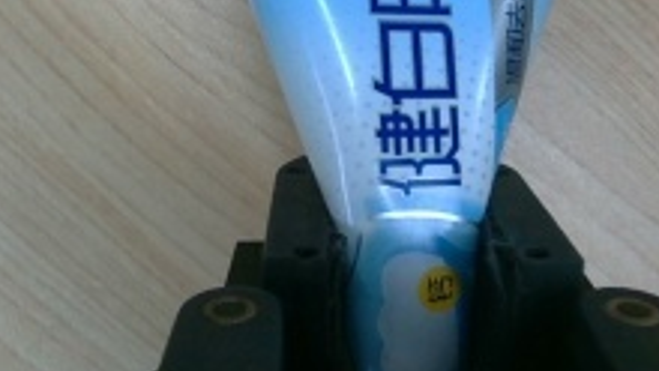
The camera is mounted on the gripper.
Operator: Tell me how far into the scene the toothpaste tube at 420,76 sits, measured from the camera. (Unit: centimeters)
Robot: 8.1 cm.
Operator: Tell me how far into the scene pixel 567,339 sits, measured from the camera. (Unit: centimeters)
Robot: 7.4 cm.
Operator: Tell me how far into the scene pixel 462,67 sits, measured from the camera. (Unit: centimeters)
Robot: 8.2 cm.
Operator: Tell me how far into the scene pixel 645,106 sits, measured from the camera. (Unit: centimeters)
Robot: 14.0 cm.
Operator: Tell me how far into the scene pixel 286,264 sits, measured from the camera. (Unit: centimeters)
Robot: 7.6 cm.
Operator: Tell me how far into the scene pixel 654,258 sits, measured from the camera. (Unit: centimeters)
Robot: 14.2 cm.
